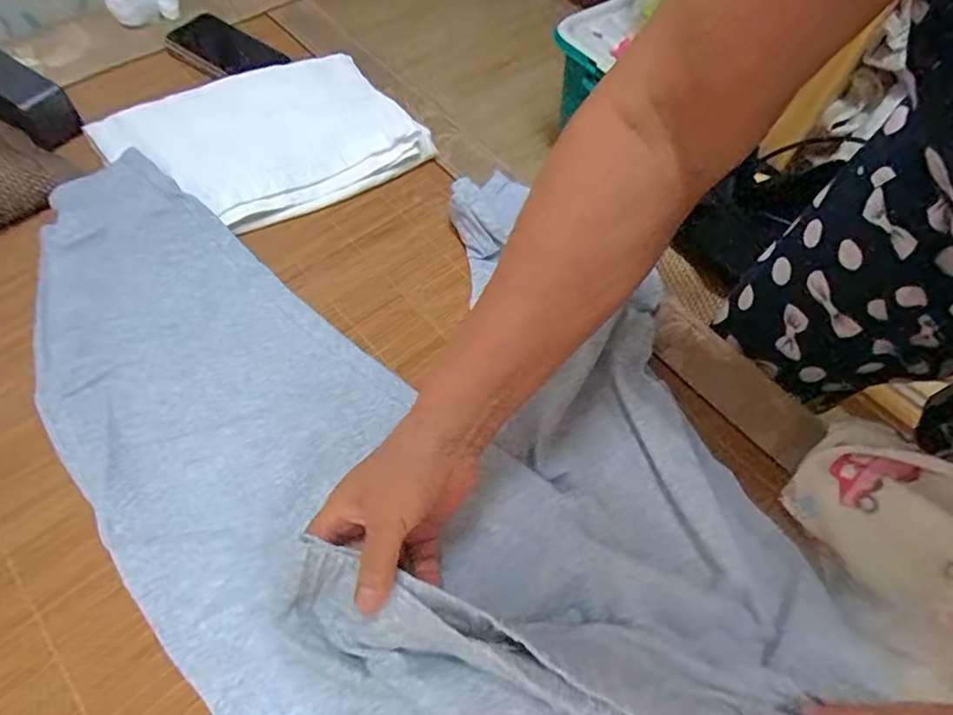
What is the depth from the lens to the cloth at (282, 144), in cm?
58.8
